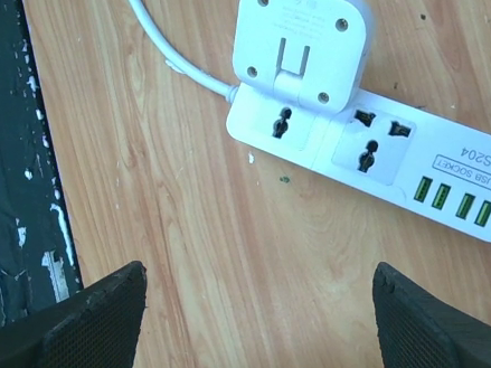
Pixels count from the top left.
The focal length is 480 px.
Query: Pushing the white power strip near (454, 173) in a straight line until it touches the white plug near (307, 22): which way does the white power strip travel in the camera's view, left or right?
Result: left
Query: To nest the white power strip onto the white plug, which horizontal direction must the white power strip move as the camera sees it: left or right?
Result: left
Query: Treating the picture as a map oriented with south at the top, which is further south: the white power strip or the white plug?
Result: the white plug
